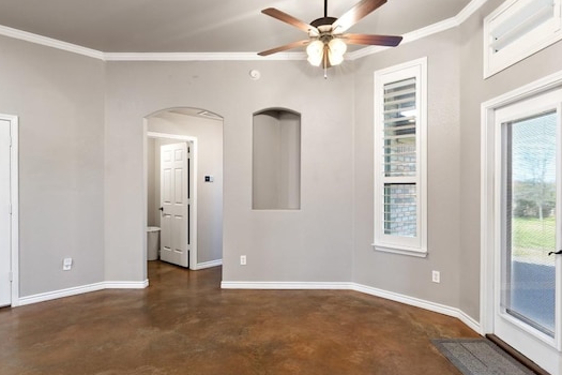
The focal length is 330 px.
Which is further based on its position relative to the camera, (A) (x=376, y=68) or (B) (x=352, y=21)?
(A) (x=376, y=68)

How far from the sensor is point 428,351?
8.69 ft

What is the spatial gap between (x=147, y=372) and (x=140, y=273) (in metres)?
2.20

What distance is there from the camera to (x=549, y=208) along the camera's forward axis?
235 centimetres

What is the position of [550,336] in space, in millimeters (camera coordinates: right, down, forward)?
(1890, 1048, 2280)

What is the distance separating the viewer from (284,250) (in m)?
4.32

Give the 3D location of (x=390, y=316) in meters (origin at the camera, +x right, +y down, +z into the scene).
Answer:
(1.13, 1.34, 3.39)

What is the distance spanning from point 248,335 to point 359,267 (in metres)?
1.84

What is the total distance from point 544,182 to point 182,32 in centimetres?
375

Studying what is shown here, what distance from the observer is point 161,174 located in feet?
19.8

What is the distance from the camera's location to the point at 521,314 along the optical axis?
2.59 m

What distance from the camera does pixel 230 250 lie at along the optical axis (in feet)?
14.2

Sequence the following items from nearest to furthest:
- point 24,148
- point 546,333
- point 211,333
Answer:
1. point 546,333
2. point 211,333
3. point 24,148

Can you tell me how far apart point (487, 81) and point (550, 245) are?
1.48 metres

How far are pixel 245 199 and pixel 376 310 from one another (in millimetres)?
2055

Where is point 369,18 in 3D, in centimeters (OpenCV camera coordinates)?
(91, -173, 339)

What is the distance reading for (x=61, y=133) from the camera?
4.01m

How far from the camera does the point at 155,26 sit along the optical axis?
361cm

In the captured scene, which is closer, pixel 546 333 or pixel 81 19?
pixel 546 333

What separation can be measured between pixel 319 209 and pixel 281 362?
214 centimetres

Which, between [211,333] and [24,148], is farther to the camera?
[24,148]

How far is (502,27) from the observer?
9.07 feet

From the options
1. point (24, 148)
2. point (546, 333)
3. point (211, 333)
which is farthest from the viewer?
point (24, 148)
